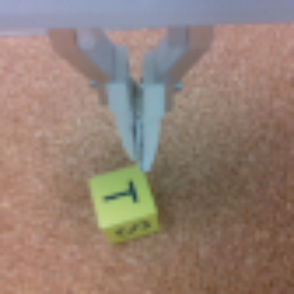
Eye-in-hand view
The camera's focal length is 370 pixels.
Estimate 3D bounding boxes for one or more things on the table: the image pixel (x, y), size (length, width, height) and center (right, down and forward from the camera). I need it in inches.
1. yellow letter cube: [124, 201], [1.4, 1.4, 1.4], [-0.6, 1.5, 9.2] in

